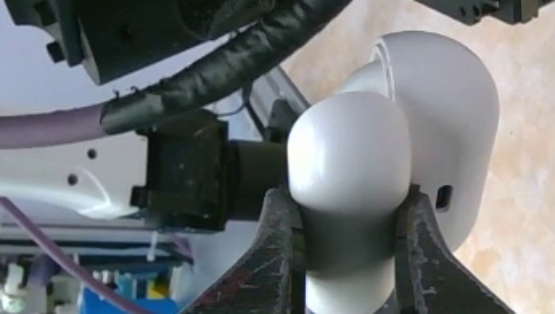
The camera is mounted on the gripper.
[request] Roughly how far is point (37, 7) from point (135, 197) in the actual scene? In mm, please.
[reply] About 318 mm, straight-line.
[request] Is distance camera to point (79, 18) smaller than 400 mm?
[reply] Yes.
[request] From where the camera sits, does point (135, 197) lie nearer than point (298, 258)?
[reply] No.
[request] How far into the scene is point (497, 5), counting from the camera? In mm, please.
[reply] Maybe 192 mm.
